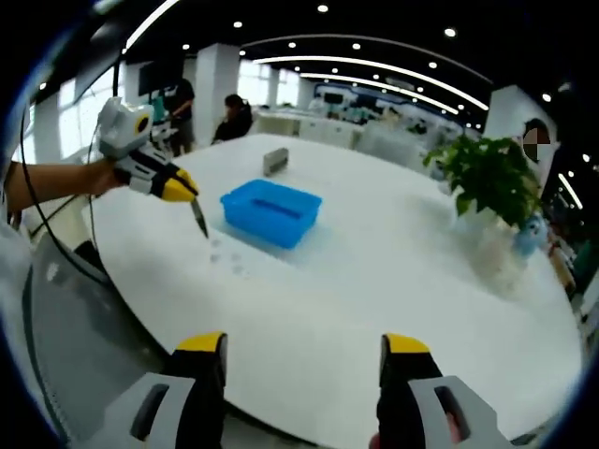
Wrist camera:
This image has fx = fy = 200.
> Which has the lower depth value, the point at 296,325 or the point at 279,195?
point at 296,325
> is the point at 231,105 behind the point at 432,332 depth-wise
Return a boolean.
true
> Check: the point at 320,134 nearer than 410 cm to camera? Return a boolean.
true
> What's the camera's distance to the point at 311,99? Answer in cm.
463.9
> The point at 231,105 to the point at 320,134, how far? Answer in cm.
133.2
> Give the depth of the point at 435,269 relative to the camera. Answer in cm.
33.1
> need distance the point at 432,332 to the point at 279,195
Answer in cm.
39.4
